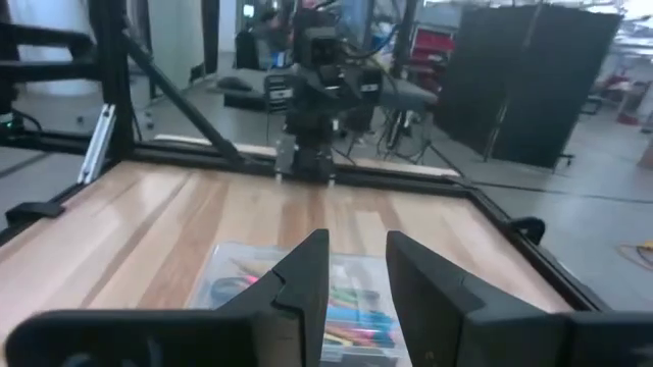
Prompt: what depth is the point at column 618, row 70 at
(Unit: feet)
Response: 14.6 ft.

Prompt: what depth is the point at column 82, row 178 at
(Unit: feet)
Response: 1.8 ft.

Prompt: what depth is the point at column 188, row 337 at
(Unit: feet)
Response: 0.1 ft.

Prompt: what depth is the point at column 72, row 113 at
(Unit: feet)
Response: 9.0 ft.

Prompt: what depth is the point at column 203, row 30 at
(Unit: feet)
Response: 14.6 ft.

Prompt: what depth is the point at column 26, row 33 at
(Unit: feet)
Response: 2.1 ft.

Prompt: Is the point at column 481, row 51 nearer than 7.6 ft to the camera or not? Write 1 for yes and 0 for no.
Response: 0

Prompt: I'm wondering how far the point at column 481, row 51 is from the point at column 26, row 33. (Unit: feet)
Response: 14.1 ft.

